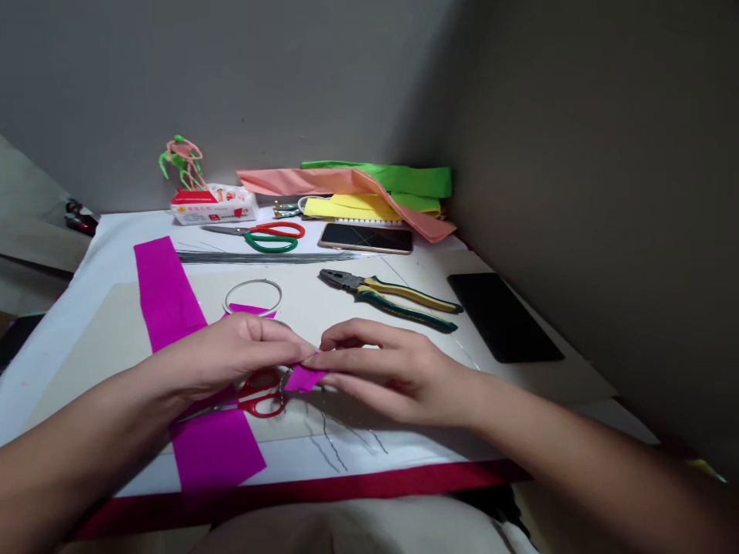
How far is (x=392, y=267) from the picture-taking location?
403 mm

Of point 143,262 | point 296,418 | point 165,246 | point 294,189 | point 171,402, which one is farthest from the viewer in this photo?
point 294,189

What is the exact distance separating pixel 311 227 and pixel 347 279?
207mm

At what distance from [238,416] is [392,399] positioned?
170 millimetres

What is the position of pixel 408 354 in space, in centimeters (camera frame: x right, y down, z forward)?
(2.5, 6.8, 16.8)

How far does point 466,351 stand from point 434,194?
37.6 centimetres

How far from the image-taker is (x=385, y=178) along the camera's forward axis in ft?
1.810

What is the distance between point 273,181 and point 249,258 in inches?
9.66

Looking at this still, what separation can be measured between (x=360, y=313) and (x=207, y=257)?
12.06 inches

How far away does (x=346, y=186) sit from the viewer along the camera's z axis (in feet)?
1.715

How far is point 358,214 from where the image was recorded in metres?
0.504

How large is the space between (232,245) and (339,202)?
25.5 centimetres

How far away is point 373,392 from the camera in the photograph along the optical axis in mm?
171

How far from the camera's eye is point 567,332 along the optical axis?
35.4cm

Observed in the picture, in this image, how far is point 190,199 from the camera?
1.356 ft

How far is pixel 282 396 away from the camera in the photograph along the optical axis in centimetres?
23.9

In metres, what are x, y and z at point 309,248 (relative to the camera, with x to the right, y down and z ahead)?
(-0.110, -0.070, 0.428)

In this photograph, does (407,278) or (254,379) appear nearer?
(254,379)

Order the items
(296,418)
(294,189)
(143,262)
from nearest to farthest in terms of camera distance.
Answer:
(296,418)
(143,262)
(294,189)

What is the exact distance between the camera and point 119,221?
0.442m

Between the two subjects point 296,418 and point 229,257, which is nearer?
point 296,418

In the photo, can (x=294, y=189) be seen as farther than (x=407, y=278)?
Yes

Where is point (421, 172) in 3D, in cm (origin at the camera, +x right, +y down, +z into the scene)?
(9.8, -27.1, 50.0)
